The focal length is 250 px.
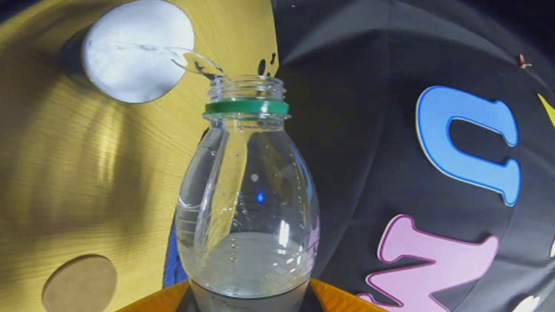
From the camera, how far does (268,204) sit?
0.289ft

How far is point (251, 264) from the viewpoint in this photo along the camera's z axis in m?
0.086

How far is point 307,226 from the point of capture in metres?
0.096

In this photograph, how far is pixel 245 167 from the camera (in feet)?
0.293

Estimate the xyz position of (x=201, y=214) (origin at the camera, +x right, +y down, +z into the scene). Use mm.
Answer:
(-28, 24, 87)

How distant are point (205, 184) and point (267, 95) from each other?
0.046 m

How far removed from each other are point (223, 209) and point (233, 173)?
0.016 metres

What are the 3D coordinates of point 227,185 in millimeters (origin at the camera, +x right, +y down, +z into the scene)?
(-18, 12, 87)

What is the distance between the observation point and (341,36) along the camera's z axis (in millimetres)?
583

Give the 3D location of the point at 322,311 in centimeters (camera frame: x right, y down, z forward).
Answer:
(2.4, 7.9, 9.1)

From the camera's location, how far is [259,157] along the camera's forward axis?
92 millimetres

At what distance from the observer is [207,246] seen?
86 mm

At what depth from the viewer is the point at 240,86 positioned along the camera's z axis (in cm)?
9.4

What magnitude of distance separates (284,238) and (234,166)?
0.036 metres

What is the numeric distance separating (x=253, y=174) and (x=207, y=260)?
0.043m

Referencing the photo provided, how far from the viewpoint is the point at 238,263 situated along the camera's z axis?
85mm

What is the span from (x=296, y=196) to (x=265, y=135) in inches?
1.15

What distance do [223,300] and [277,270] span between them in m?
0.030
